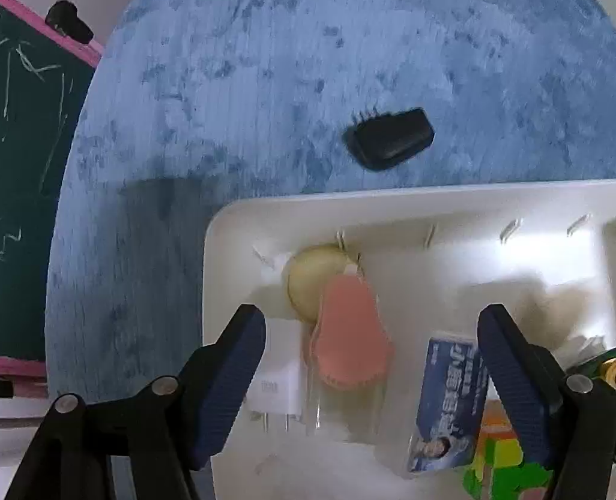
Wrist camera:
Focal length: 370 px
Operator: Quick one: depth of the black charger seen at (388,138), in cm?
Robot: About 25.3 cm.
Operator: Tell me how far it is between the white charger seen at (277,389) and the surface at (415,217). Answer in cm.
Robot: I'd say 12.4 cm.
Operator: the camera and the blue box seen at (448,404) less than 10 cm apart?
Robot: No.
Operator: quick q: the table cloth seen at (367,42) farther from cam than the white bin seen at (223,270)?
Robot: Yes.
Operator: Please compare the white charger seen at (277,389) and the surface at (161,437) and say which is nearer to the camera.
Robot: The nearer one is the surface at (161,437).
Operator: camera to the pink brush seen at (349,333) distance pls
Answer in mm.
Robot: I'd estimate 202 mm.
